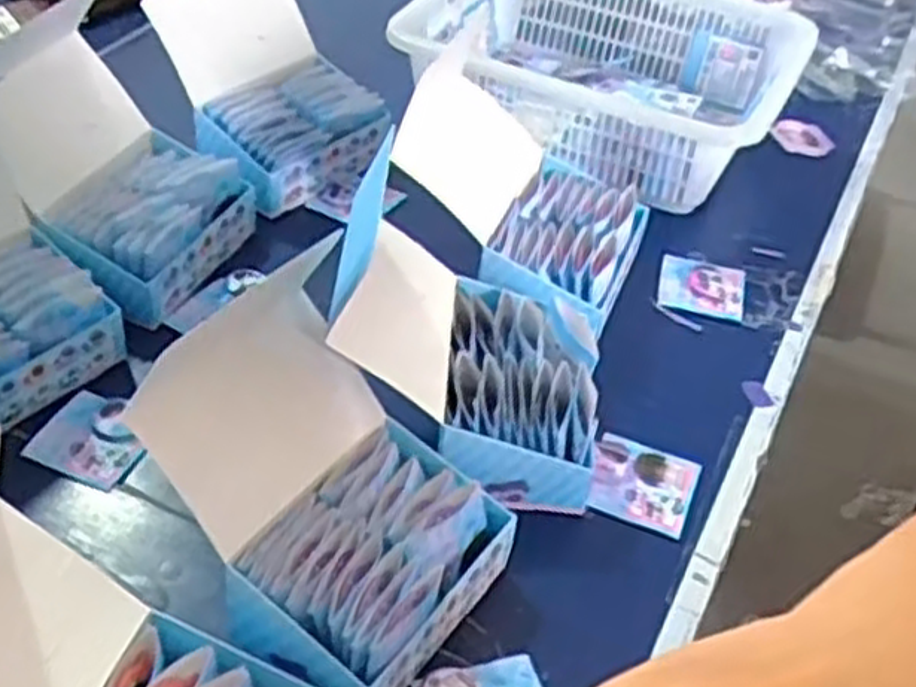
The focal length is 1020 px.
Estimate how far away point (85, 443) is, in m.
0.678
